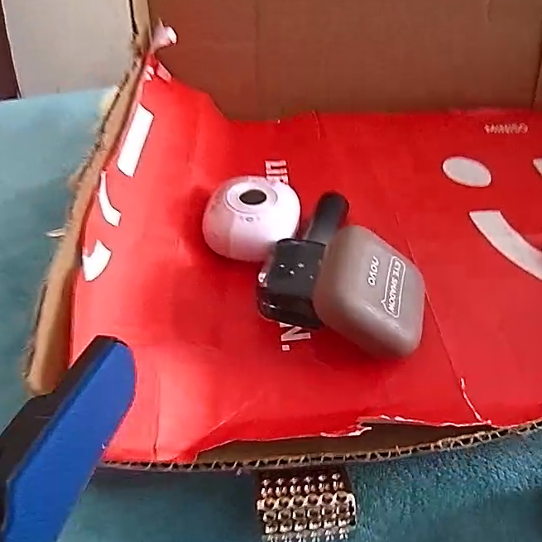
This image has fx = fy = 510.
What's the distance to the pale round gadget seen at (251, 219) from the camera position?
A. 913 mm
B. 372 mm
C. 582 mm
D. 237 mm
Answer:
D.
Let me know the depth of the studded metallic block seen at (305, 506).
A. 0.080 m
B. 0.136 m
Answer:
B.
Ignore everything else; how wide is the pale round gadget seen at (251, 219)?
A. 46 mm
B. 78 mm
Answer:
A.
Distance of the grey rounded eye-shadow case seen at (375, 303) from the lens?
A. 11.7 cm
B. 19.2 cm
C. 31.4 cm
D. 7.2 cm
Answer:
B.
